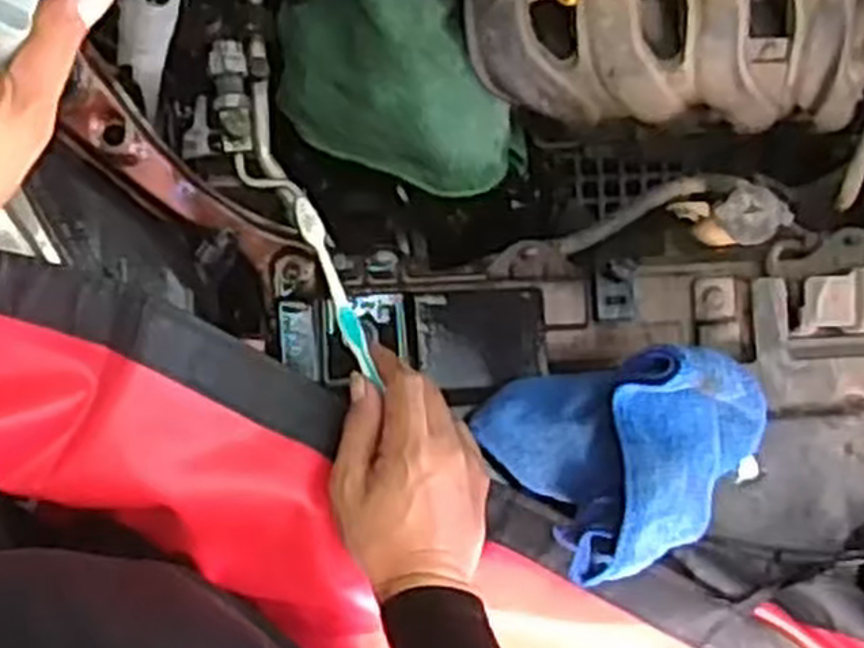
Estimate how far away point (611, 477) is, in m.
0.612
